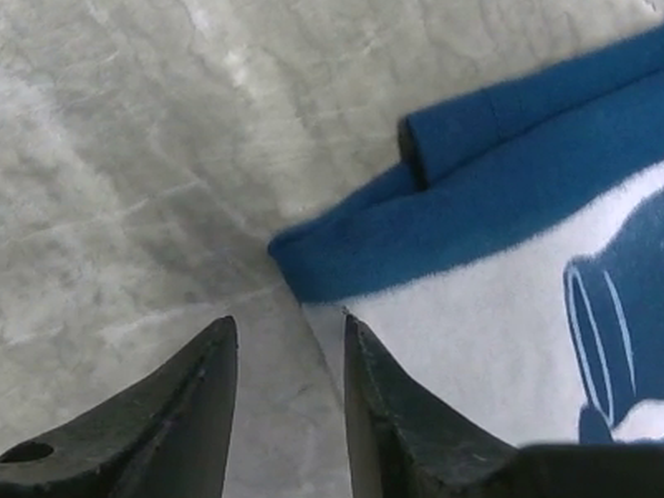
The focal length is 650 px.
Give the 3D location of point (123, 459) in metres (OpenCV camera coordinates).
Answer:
(-0.024, 0.024, 0.073)

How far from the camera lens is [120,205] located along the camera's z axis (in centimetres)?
14.6

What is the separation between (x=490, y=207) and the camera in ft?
0.55

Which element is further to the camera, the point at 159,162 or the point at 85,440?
the point at 159,162

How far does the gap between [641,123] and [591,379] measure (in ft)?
0.25

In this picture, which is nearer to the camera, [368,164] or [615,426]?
[368,164]

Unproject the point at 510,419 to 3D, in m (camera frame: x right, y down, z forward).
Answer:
(0.053, 0.051, 0.194)

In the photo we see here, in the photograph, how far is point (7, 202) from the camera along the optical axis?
13.9cm

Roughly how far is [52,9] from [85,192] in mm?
38

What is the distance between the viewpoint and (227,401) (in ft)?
0.47

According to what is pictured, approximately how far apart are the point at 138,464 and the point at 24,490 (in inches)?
1.16

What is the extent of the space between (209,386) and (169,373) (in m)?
0.01

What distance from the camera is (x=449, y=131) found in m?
0.16

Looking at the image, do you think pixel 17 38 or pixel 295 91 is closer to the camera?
pixel 17 38

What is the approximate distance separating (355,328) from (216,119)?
0.06 metres

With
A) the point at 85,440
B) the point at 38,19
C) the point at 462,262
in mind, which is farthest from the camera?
the point at 462,262

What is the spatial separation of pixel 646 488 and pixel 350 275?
0.434 ft

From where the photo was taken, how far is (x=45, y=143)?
136mm

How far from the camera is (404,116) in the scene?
0.16 meters

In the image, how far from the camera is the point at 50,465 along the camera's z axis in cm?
6.8

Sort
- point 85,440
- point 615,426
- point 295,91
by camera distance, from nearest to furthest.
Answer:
point 85,440
point 295,91
point 615,426

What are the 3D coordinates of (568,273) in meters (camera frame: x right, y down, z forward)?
(0.066, 0.007, 0.183)

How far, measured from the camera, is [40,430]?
6.36 inches
